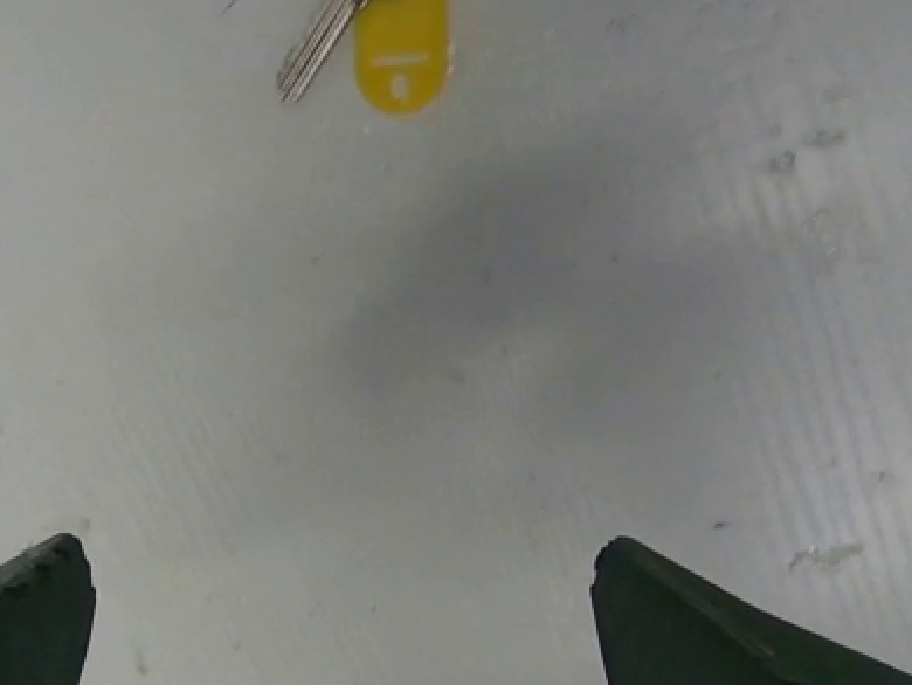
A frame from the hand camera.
The approach-axis offset between the TCP and the yellow tag is one hundred twenty-seven millimetres.
Centering the tool tip on the yellow tag calls for a sideways translation of thirteen millimetres to the right.
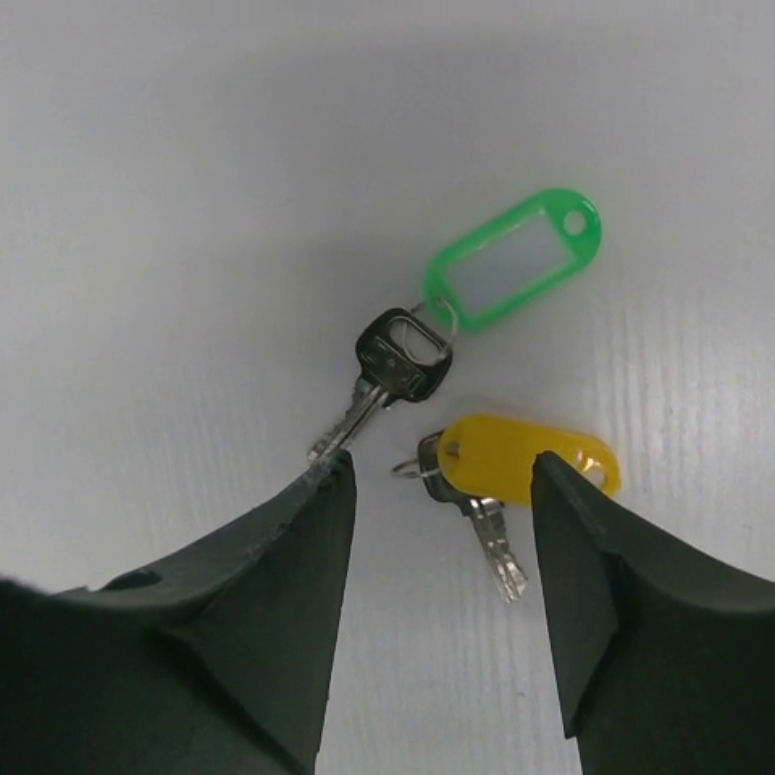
The approach-axis offset between the TCP and the green tag is fifty-one millimetres.
Centering the tool tip on the green tag calls for a sideways translation of twenty-four millimetres to the right.
